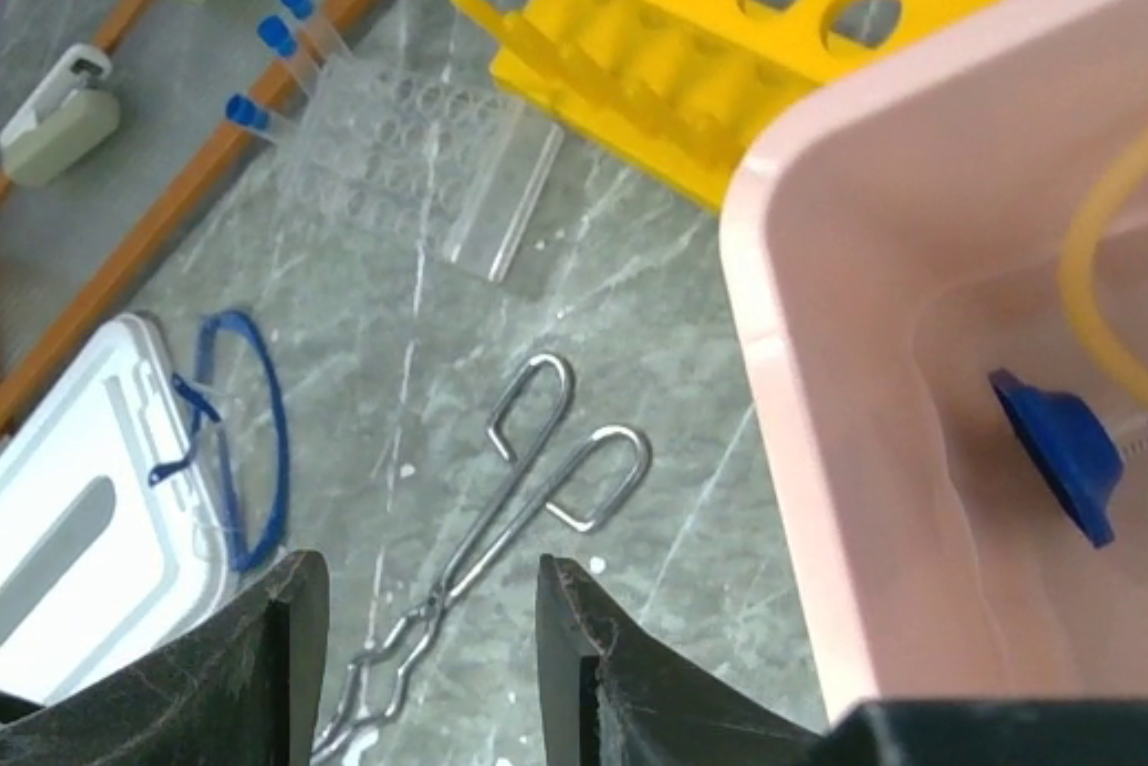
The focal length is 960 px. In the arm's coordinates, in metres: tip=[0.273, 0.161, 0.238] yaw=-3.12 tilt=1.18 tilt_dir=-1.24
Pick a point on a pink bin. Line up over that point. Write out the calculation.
Pink bin: at (910, 187)
Where the gripper would land: (854, 621)
Offset right in the picture ~ 0.052 m
Offset up in the picture ~ 0.097 m
Picture right, in the arm's axes = (cos(yaw), sin(yaw)) = (cos(-3.12), sin(-3.12)) = (-1.000, -0.022)
Picture up, in the arm's axes = (-sin(yaw), cos(yaw)) = (0.022, -1.000)
Move = offset right * picture right + offset up * picture up = 0.052 * (-1.000, -0.022) + 0.097 * (0.022, -1.000) = (-0.050, -0.098) m
Goal = tip + move = (0.273, 0.161) + (-0.050, -0.098) = (0.223, 0.063) m
Distance to move = sqrt((-0.050)**2 + (-0.098)**2) = 0.110 m
Lined up already (within 0.02 m)? 0.110 >= 0.02, so no
